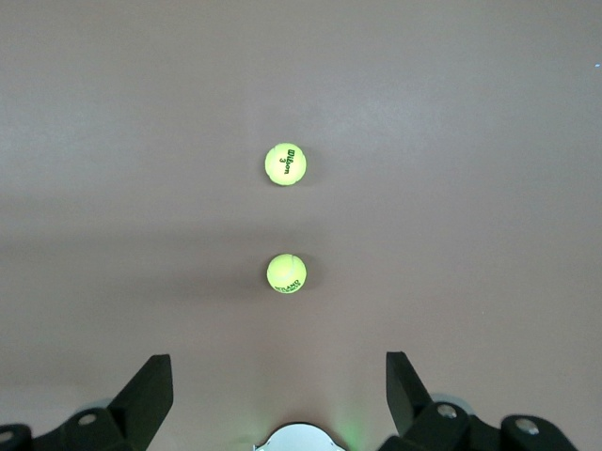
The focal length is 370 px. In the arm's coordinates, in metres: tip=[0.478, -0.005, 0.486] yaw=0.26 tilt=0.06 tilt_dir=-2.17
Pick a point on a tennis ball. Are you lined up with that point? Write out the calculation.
Tennis ball: pixel (287, 272)
Going straight down, the gripper lands at: (306, 218)
Gap right in the picture ~ -0.032 m
Gap up in the picture ~ -0.084 m
Picture right, in the arm's axes = (cos(yaw), sin(yaw)) = (cos(0.26), sin(0.26)) = (0.966, 0.257)
Picture up, in the arm's axes = (-sin(yaw), cos(yaw)) = (-0.257, 0.966)
Move = gap right * picture right + gap up * picture up = -0.032 * (0.966, 0.257) + (-0.084) * (-0.257, 0.966) = (-0.009, -0.089) m
Target = tip + move = (0.478, -0.005) + (-0.009, -0.089) = (0.469, -0.094) m
Distance to move = sqrt((-0.009)**2 + (-0.089)**2) = 0.089 m
Lined up (within 0.02 m)? 0.089 >= 0.02, so no
